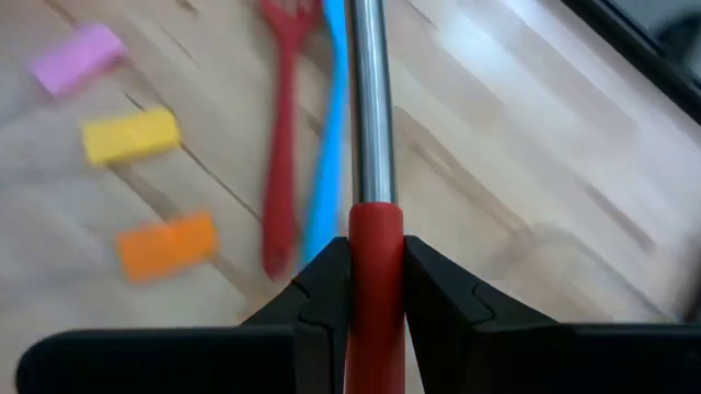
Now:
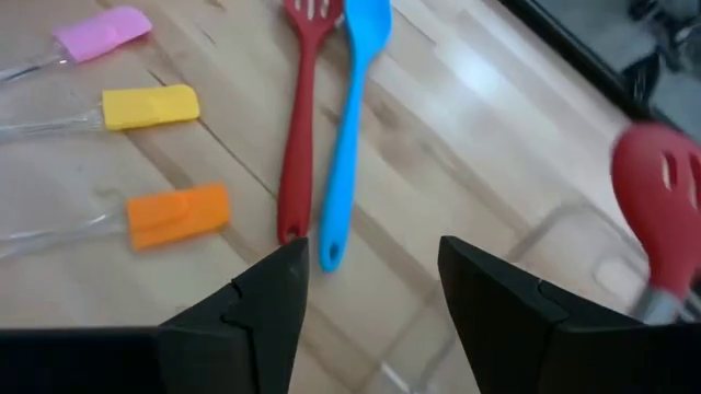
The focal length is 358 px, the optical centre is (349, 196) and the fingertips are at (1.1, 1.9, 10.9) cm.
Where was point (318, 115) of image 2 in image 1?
[300, 128]
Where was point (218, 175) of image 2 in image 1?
[202, 201]
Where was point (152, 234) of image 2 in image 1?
[143, 266]
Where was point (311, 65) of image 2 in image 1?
[291, 71]
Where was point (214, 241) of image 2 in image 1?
[201, 266]
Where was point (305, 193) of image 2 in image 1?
[287, 215]
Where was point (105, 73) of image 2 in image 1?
[85, 103]
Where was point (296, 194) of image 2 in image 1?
[278, 217]
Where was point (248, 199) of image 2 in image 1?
[232, 224]
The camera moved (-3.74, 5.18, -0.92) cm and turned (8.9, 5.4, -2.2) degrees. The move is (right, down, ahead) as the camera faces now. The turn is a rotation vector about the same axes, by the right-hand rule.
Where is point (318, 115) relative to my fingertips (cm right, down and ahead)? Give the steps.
Match in image 1: (300, 128)
Lens distortion: small
With the camera's turn undone = (300, 128) rotated by (-8.9, -5.4, 2.2) degrees = (268, 181)
Disparity in y = 181 − 115 = 66 px
Pixels from centre = 181 − 196 = -15 px
Depth = (focal length × move down − pixels from centre × move ahead) / disparity = (358 × 5.18 − (-15) × (-0.92)) / 66 = (1854.44 − 13.8) / 66 = 1840.64 / 66 = 27.9 cm
Right of the camera = (x − centre x) × depth / focal length = (318 − 349) × 27.9 / 358 = -2.4 cm
Down from the camera = (y − centre y) × depth / focal length = (115 − 196) × 27.9 / 358 = -6.3 cm
From the fingertips = (right, down, depth) − fingertips = (-2.4, -6.3, 27.9) − (1.1, 1.9, 10.9) = (-3.5, -8.2, 17.0) cm
Between the fingers? no
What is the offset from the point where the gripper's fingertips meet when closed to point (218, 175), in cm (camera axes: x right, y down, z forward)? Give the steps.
Match in image 1: (202, 201)
Lens distortion: small
With the camera's turn undone = (202, 201) rotated by (-8.9, -5.4, 2.2) degrees = (157, 252)
Disparity in y = 252 − 175 = 77 px
Pixels from centre = 252 − 196 = 56 px
Depth = (focal length × move down − pixels from centre × move ahead) / disparity = (358 × 5.18 − 56 × (-0.92)) / 77 = (1854.44 − (-51.52)) / 77 = 1905.96 / 77 = 24.8 cm
Right of the camera = (x − centre x) × depth / focal length = (218 − 349) × 24.8 / 358 = -9.1 cm
Down from the camera = (y − centre y) × depth / focal length = (175 − 196) × 24.8 / 358 = -1.5 cm
From the fingertips = (right, down, depth) − fingertips = (-9.1, -1.5, 24.8) − (1.1, 1.9, 10.9) = (-10.2, -3.4, 13.9) cm
Between the fingers? no
